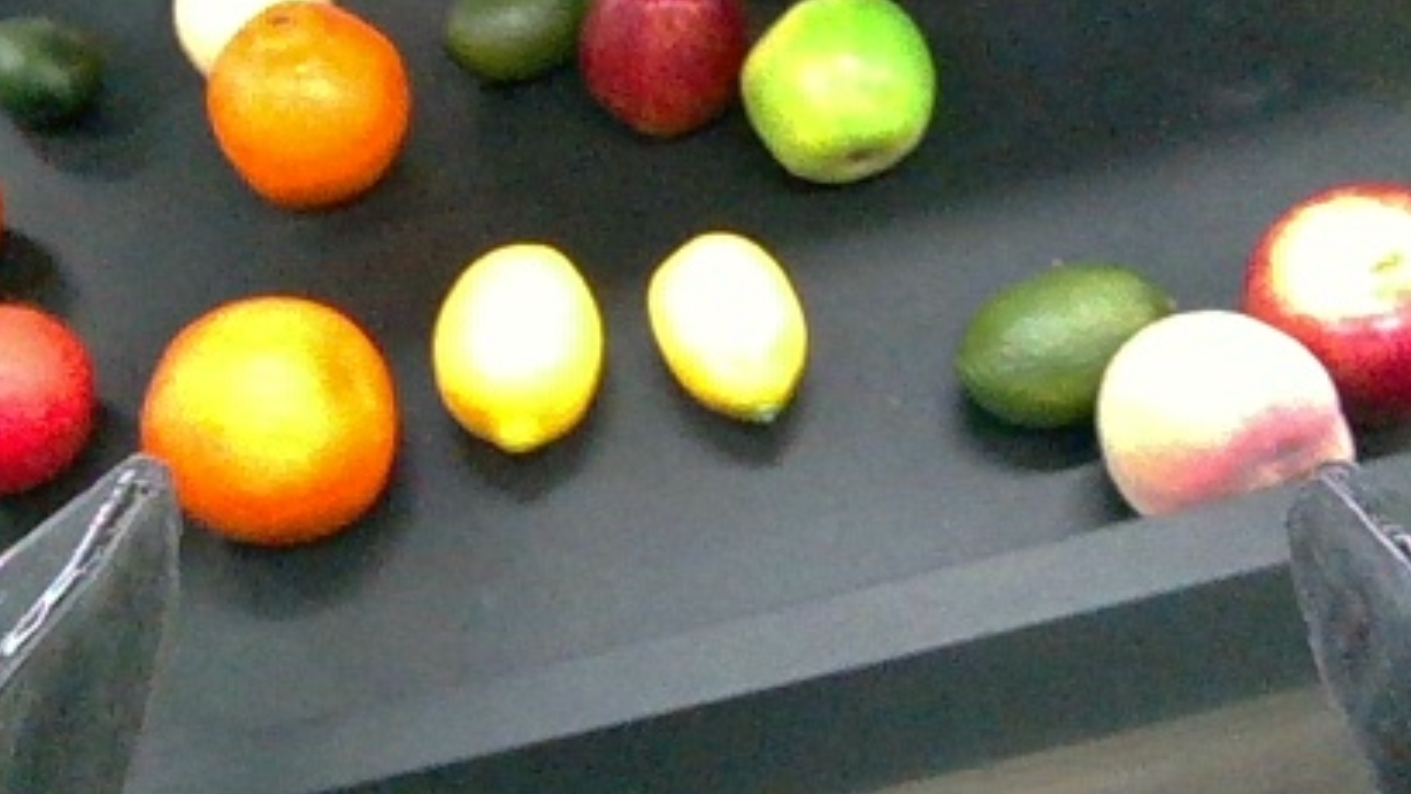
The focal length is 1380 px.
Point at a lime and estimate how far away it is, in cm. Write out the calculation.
Pixel: (1060, 346)
Endpoints: (995, 422), (1106, 264)
Apparent size = √((1106 - 995)² + (422 - 264)²) = 193 px
Physical size ≈ 7.3 cm
Distance from the camera = focal length × physical size / apparent size = 1380 × 7.3 / 193 = 52.2 cm
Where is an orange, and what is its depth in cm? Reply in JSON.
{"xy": [270, 422], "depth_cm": 51.2}
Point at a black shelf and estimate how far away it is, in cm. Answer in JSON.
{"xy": [1164, 22], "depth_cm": 66.4}
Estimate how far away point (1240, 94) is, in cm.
62.3
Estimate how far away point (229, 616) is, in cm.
53.7
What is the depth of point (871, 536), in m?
0.51
